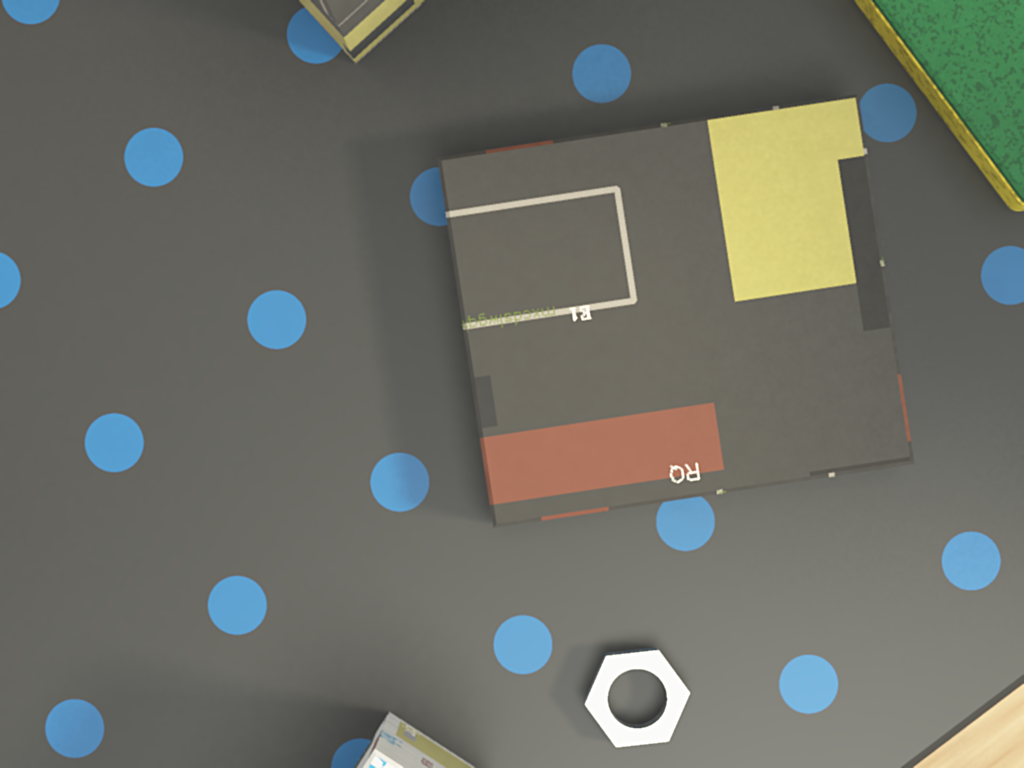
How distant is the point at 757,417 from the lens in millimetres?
735

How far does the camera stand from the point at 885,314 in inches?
28.95

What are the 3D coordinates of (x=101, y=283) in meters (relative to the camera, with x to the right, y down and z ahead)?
(-0.088, -0.022, 0.762)

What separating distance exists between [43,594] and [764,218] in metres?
0.17

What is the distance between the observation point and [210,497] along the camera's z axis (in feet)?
2.50

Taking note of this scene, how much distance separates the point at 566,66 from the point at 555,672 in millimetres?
130

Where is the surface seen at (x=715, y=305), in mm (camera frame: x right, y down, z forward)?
(42, -16, 735)

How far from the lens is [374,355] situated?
0.76m

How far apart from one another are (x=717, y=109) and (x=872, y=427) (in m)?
0.08

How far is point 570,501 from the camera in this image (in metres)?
0.73

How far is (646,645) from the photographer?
2.500ft

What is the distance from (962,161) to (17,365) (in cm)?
20.7

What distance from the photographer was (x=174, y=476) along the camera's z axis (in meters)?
0.76

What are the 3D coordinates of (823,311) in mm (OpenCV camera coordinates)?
(64, -15, 735)

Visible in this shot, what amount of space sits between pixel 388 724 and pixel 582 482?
6.4cm

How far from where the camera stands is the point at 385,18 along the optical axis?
73.3 centimetres

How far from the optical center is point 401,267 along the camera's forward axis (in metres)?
0.76
